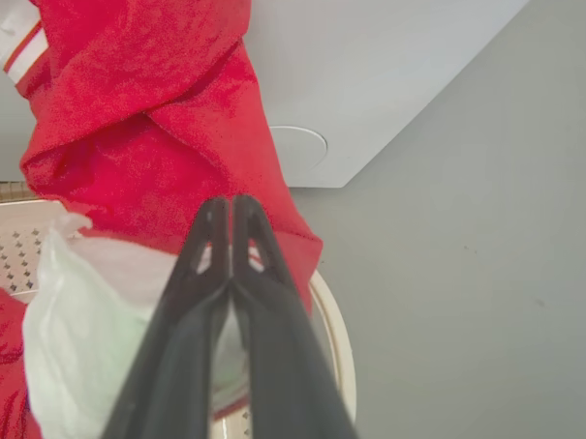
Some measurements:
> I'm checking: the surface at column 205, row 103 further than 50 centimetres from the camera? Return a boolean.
False
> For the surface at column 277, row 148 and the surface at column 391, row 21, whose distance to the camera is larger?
surface at column 277, row 148
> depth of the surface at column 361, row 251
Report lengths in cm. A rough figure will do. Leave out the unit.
53
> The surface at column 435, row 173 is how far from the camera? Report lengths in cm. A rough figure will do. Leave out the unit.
62
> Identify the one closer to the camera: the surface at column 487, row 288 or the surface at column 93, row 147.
surface at column 93, row 147
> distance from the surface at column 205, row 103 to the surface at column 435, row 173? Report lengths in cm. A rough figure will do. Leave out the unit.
47
